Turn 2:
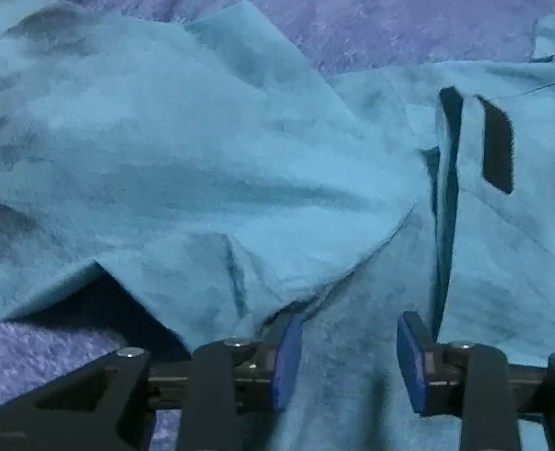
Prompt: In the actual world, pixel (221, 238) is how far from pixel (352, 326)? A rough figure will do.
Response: ~68 millimetres

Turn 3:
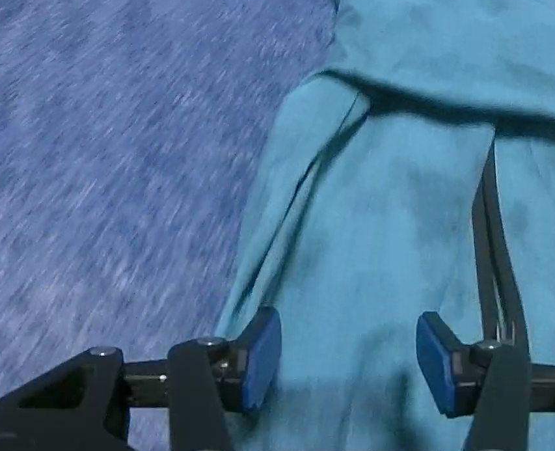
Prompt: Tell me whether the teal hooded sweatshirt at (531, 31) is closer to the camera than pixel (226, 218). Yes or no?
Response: no

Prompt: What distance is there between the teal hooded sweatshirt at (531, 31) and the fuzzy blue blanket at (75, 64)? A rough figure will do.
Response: ~369 millimetres

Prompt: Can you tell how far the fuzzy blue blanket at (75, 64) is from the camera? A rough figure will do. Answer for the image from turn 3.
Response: ~327 millimetres

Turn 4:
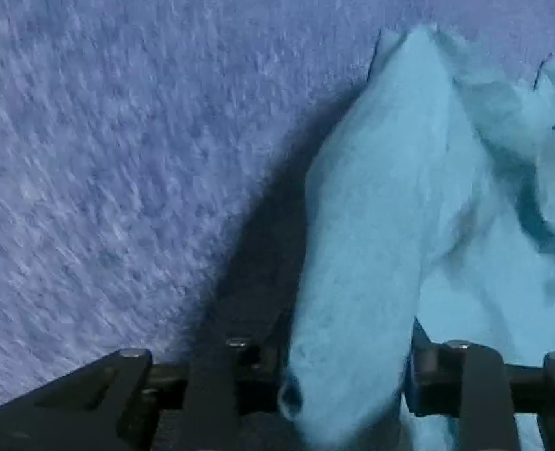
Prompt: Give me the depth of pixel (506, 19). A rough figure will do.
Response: ~543 millimetres

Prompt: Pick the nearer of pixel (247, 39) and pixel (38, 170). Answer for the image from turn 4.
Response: pixel (38, 170)

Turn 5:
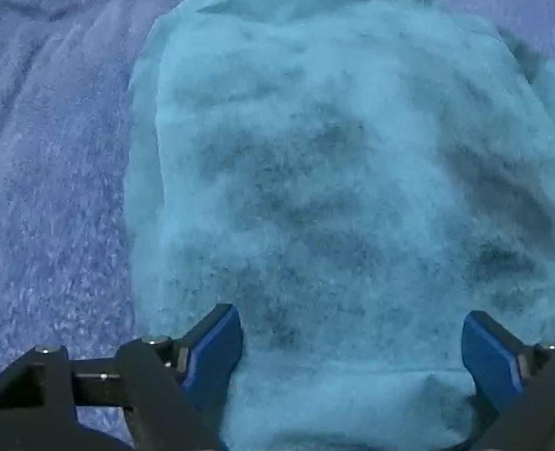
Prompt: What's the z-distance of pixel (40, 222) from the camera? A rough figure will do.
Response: ~336 millimetres

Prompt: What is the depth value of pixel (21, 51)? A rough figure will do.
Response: ~666 millimetres

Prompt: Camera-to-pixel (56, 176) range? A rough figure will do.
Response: ~366 millimetres

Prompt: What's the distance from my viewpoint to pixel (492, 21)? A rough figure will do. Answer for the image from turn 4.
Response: ~514 millimetres

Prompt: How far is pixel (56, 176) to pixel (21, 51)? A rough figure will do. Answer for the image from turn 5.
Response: ~449 millimetres

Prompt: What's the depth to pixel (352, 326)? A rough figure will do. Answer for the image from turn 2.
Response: ~204 millimetres

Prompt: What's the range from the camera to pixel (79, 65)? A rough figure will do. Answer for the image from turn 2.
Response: ~289 millimetres

